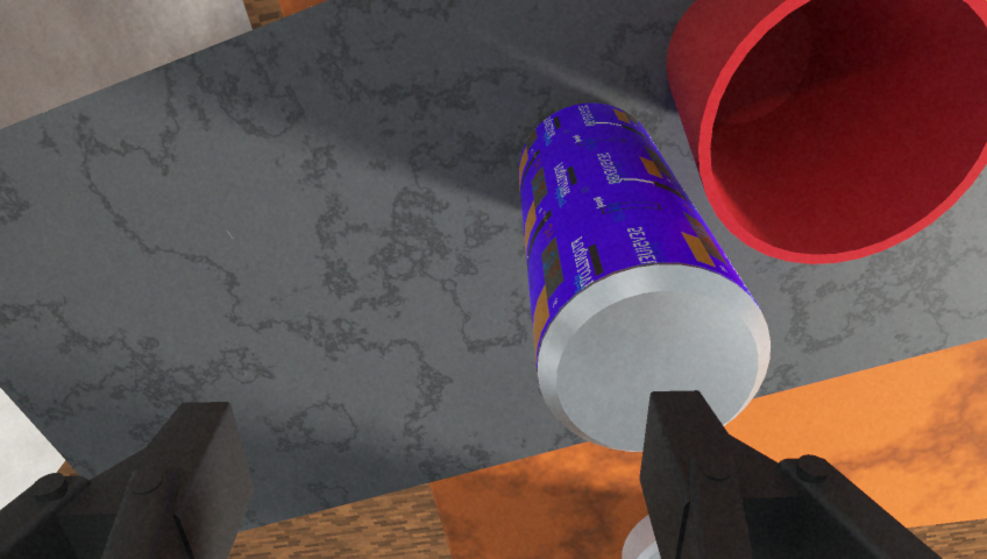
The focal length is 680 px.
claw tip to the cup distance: 17.9cm.
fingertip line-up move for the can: Right by 3.8cm / up by 2.0cm.
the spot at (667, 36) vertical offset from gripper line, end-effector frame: Up by 4.4cm.
